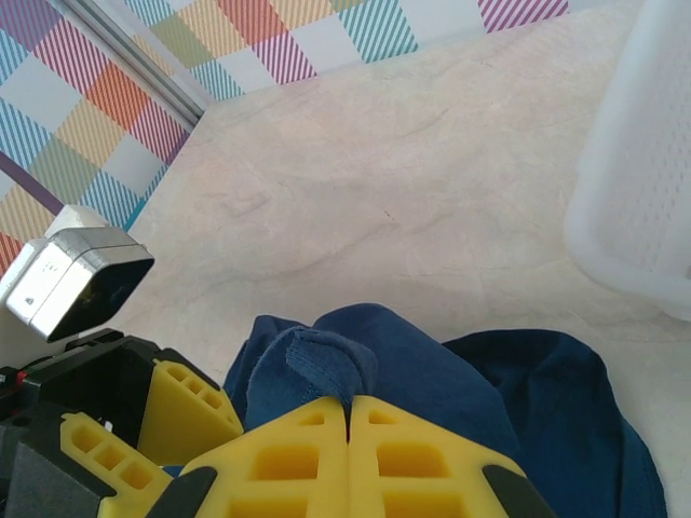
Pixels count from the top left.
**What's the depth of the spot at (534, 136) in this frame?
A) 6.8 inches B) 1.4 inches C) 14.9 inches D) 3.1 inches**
C

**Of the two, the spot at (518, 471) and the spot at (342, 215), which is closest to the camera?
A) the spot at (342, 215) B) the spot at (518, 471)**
B

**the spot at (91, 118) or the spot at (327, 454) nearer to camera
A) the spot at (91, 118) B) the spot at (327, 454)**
B

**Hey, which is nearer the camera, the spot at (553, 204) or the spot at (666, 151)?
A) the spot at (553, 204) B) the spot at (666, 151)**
B

